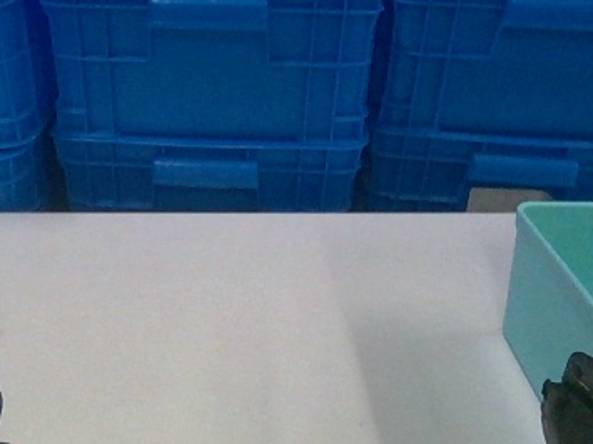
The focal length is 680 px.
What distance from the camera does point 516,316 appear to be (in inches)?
18.68

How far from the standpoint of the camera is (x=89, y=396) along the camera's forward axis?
423mm

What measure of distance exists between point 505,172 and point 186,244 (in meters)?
0.337

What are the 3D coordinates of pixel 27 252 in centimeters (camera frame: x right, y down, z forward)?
(-22.8, 2.6, 55.4)

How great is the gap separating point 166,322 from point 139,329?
2.1 centimetres

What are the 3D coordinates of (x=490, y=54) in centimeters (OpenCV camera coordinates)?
(18.1, -15.9, 66.2)

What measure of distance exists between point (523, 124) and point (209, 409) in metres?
0.450

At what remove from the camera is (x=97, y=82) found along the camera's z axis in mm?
614

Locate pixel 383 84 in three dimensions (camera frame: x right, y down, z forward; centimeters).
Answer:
(8.6, -13.9, 69.3)

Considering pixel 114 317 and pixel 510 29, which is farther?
pixel 510 29

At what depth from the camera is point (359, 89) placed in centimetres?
64.4

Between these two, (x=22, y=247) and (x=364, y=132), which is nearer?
(x=22, y=247)

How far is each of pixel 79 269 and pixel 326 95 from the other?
0.277m

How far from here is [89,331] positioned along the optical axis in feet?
1.569

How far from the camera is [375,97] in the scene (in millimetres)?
704

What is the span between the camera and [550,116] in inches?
27.42

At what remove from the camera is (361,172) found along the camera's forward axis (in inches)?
29.67

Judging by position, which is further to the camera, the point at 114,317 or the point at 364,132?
the point at 364,132

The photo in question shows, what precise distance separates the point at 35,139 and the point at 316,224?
27.8 cm

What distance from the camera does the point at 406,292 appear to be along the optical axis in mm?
544

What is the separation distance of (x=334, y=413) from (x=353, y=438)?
22 mm

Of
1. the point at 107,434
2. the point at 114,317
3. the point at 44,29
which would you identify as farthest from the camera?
the point at 44,29

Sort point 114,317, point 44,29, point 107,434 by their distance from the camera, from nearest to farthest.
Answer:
point 107,434, point 114,317, point 44,29
